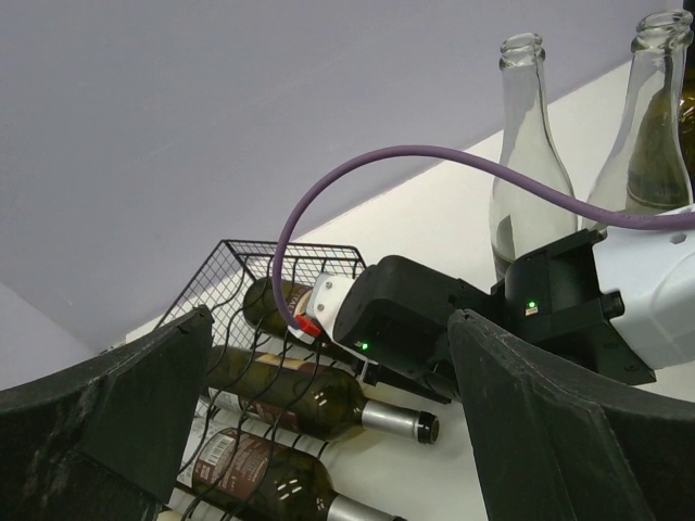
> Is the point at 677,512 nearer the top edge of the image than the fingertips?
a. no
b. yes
a
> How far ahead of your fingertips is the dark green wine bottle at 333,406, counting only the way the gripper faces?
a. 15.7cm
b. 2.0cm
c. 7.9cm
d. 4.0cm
c
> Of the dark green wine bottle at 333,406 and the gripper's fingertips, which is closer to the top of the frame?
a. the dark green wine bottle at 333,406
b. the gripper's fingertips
b
